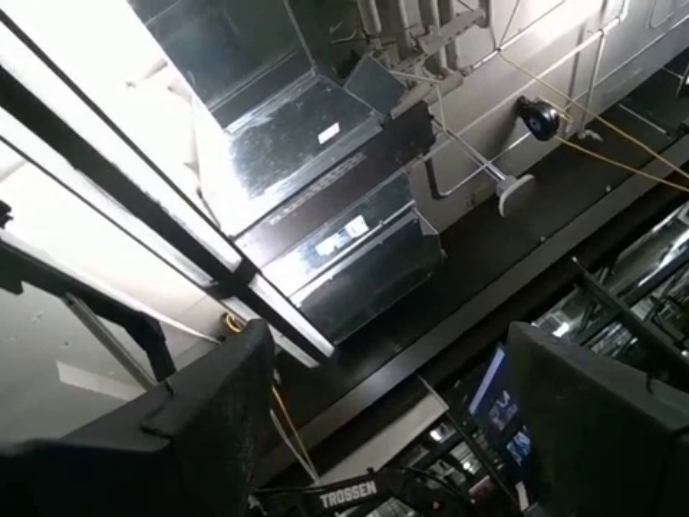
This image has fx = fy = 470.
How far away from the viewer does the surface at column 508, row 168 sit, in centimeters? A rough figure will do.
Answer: 359 centimeters
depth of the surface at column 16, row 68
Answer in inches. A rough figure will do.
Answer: 39 inches
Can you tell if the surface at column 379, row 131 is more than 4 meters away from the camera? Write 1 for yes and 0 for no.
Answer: 0
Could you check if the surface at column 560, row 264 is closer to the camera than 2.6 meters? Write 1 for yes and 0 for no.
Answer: 0
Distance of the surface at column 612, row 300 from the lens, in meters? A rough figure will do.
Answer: 3.31 meters
